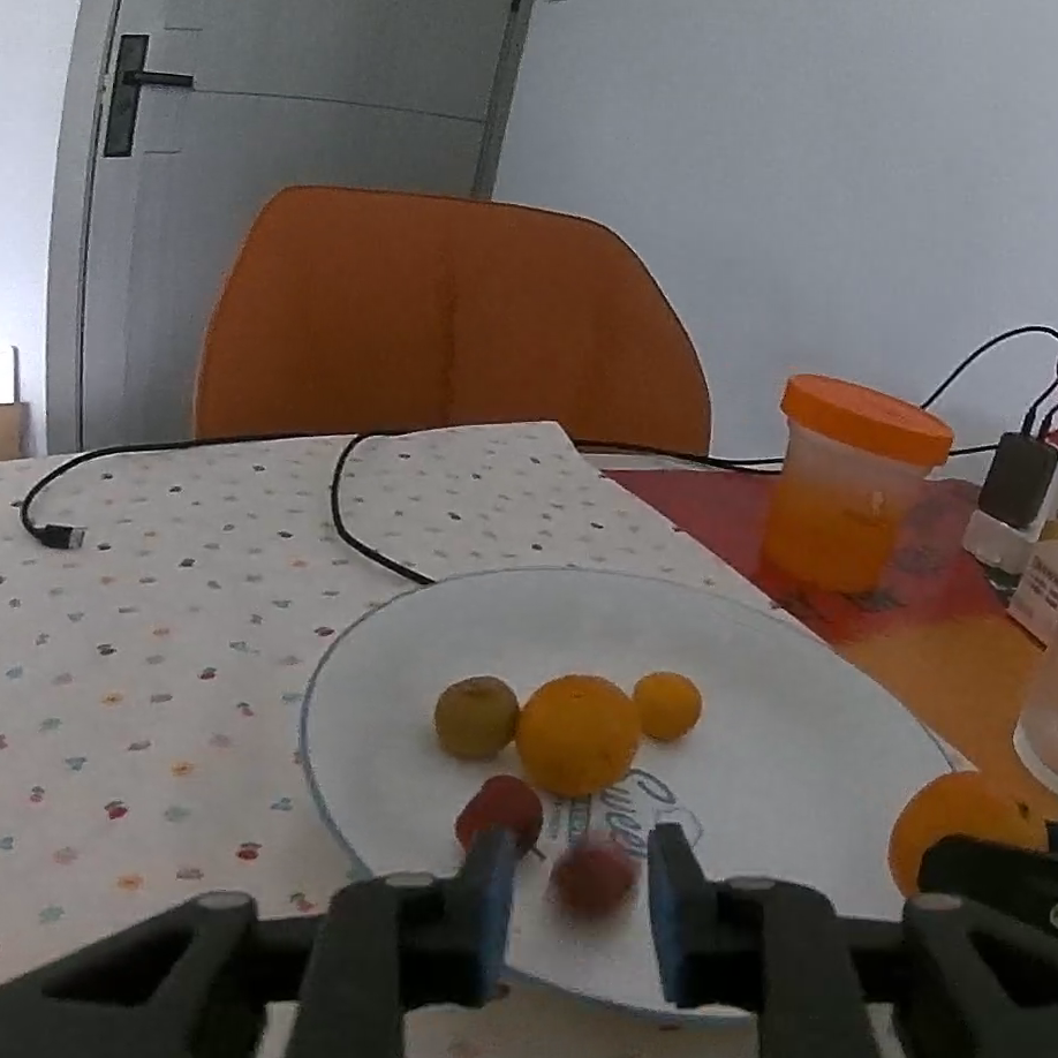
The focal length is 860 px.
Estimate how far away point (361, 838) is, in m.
0.198
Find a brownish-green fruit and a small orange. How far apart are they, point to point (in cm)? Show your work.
Brownish-green fruit: pixel (473, 715), depth ≈ 26.6 cm
Small orange: pixel (666, 702), depth ≈ 30.0 cm
Difference across the image ≈ 6.3 cm
Depth difference = 30.0 - 26.6 = 3.4 cm
Distance = √(difference across the image² + depth difference²) = √(6.3² + 3.4²) = 7.2 cm
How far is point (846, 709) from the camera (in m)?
0.307
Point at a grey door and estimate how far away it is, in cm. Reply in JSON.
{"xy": [295, 103], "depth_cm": 131.0}
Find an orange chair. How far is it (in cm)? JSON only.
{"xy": [451, 315], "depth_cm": 73.4}
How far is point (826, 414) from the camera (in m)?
0.438
